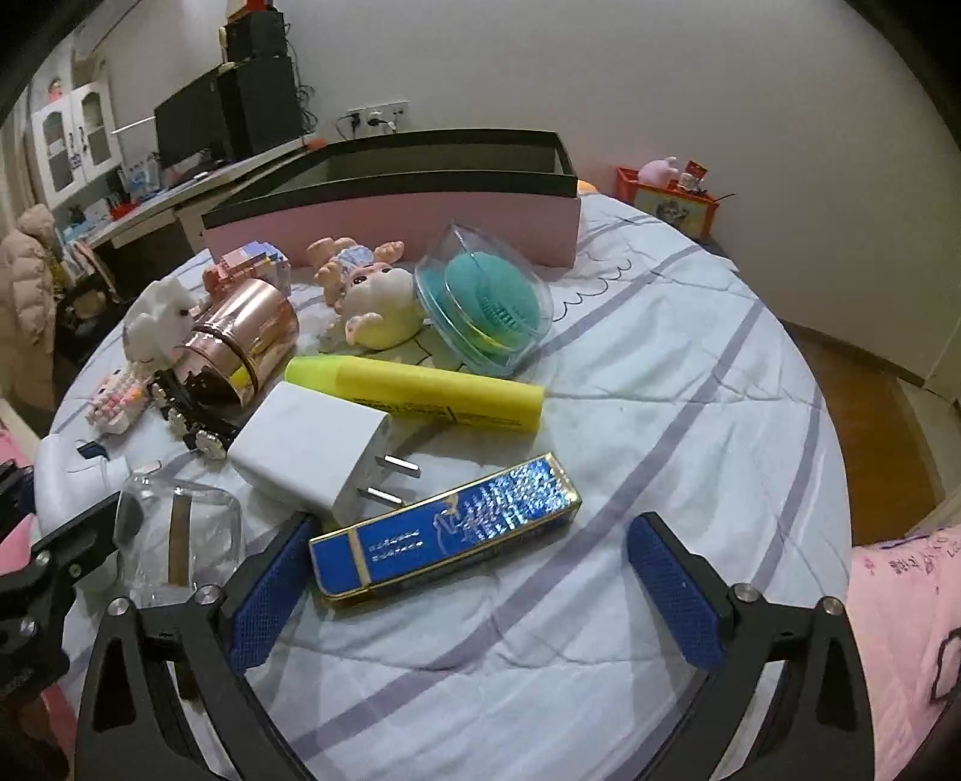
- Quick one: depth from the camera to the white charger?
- Around 10.8 centimeters
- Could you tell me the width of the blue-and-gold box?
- Around 2.1 centimeters
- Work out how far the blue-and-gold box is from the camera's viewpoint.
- Around 9.7 centimeters
